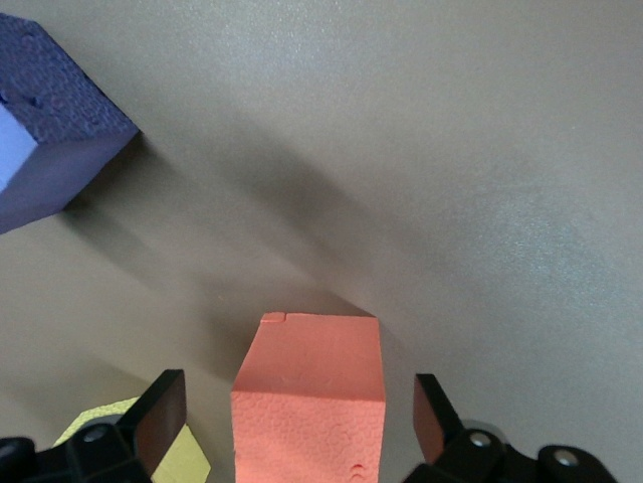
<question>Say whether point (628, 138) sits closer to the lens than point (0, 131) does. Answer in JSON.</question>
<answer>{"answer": false}</answer>
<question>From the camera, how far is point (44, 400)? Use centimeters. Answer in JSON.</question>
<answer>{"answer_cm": 23.4}</answer>
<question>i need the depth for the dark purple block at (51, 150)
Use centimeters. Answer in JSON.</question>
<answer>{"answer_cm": 12.9}</answer>
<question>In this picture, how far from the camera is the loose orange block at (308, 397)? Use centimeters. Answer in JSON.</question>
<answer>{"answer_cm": 14.7}</answer>
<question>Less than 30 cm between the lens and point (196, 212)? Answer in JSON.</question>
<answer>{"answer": true}</answer>
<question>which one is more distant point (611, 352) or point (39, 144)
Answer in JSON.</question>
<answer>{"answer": "point (611, 352)"}</answer>
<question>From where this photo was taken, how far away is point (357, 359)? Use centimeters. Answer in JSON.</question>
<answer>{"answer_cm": 17.1}</answer>
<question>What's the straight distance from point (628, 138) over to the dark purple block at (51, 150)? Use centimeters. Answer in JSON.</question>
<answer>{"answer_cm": 22.6}</answer>
